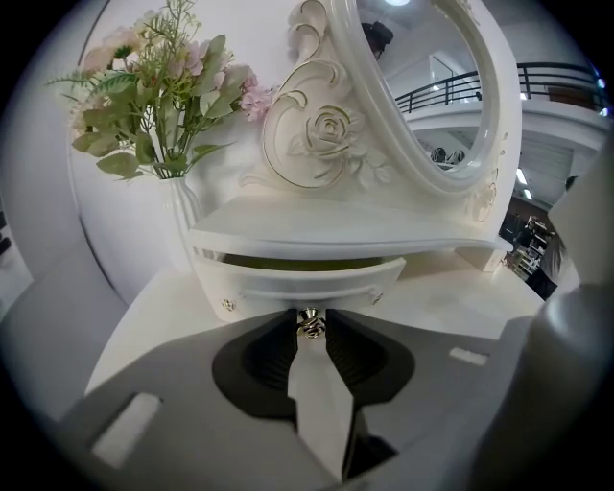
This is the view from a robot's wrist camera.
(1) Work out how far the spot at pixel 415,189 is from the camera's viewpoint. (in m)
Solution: 0.221 m
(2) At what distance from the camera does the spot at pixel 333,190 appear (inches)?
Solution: 8.1 in
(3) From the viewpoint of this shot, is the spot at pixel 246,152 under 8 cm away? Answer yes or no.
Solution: No
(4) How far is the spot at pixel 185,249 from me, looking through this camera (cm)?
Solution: 15.2 cm
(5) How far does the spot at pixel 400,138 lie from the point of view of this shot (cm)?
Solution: 16.5 cm
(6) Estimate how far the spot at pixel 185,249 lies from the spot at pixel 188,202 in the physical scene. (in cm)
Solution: 6.0 cm
